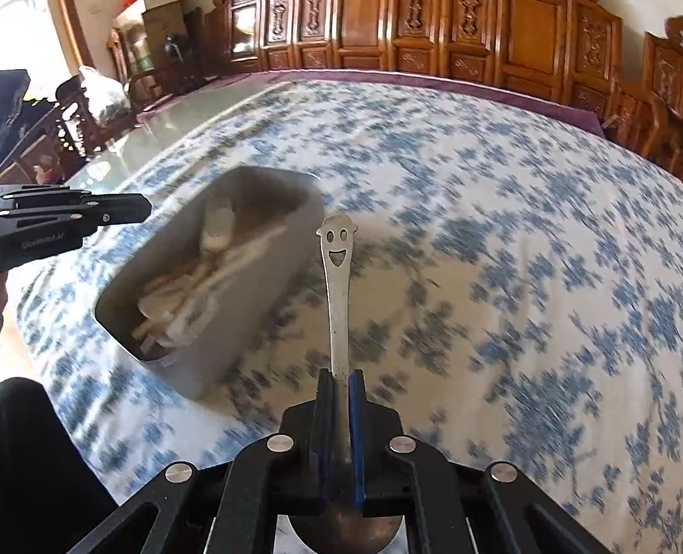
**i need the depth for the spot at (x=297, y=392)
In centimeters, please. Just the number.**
20.6

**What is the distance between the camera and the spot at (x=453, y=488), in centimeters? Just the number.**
5.9

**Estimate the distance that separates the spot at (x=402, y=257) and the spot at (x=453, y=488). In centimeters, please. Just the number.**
22.9

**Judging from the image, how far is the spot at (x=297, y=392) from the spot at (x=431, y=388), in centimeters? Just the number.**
8.9

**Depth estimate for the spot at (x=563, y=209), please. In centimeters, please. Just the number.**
30.4

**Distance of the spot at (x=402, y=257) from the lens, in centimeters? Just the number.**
27.7

